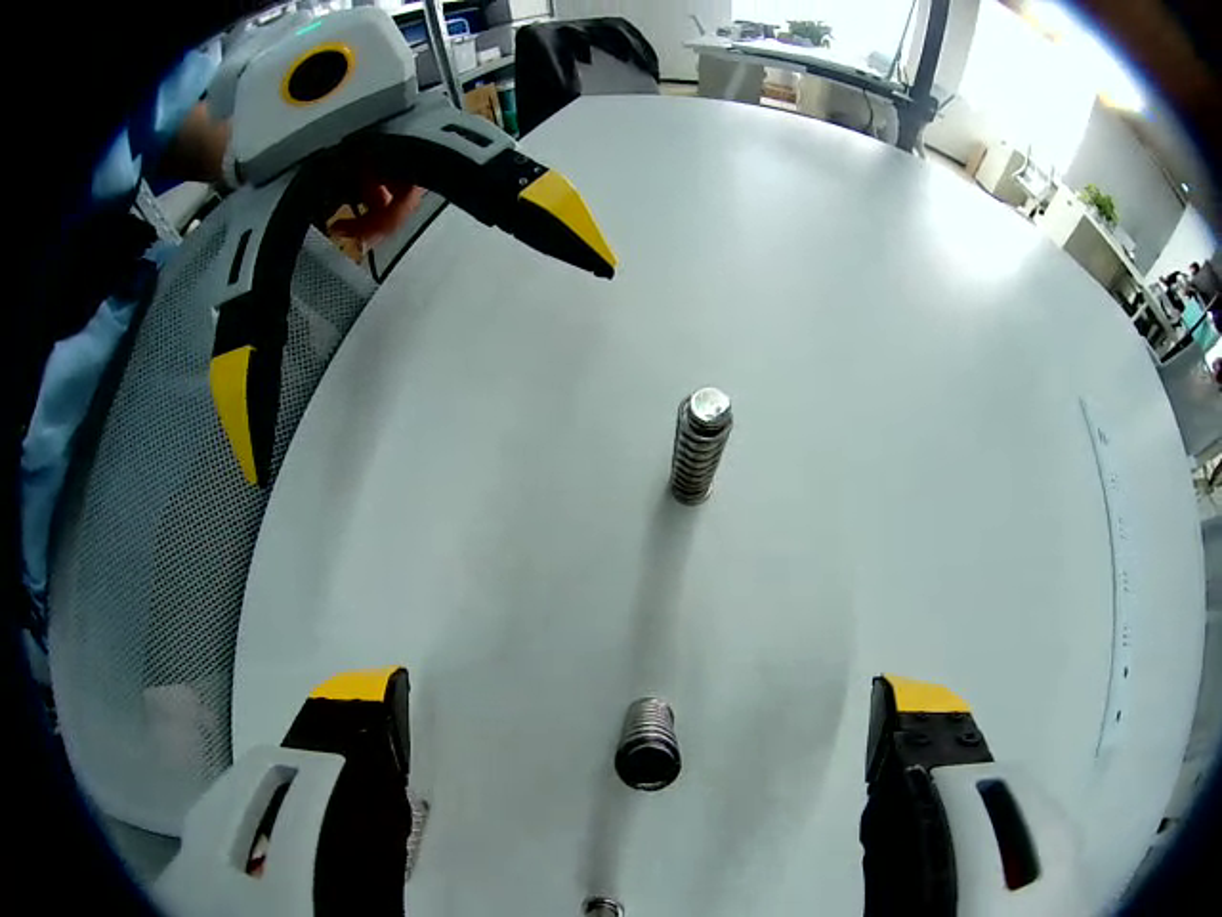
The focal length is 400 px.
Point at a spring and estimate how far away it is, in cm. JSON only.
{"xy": [701, 428], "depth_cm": 10.7}
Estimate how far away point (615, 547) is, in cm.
15.4
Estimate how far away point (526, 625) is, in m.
0.144
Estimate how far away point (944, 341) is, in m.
0.188
